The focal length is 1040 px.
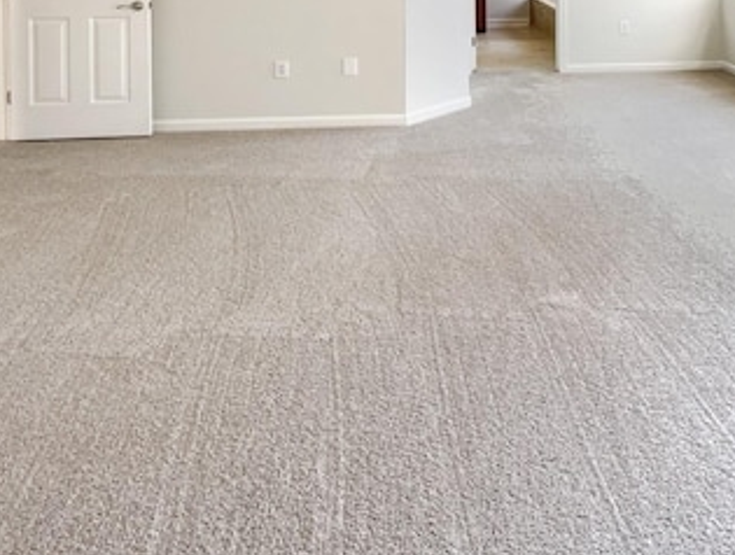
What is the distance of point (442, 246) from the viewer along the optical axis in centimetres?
435

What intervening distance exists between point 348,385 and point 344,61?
4.36 meters

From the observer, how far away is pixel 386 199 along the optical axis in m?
5.16

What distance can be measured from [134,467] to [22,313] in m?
1.31

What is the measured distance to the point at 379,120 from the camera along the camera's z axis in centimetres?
709

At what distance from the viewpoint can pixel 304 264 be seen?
163 inches

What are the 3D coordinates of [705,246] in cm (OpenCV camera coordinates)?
(139, -13, 420)

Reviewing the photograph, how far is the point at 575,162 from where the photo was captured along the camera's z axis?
584 centimetres

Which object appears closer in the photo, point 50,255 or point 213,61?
point 50,255

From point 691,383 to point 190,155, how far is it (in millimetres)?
4050

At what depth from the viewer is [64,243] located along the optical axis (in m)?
4.54

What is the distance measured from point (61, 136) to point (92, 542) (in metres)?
5.04

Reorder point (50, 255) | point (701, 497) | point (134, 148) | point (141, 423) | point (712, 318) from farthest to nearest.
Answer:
1. point (134, 148)
2. point (50, 255)
3. point (712, 318)
4. point (141, 423)
5. point (701, 497)

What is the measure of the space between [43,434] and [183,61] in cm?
460

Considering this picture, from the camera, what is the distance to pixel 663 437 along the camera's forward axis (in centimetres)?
264

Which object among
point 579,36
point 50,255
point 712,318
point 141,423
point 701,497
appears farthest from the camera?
point 579,36

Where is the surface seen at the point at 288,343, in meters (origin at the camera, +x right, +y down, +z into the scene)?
(-0.25, 0.21, 3.34)

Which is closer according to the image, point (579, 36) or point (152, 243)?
point (152, 243)

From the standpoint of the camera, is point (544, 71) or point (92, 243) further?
point (544, 71)

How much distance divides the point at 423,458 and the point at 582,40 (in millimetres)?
7516

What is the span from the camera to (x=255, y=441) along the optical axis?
8.87ft

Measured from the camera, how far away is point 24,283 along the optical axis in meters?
4.03

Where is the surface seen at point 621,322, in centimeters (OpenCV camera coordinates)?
(84, 15, 341)
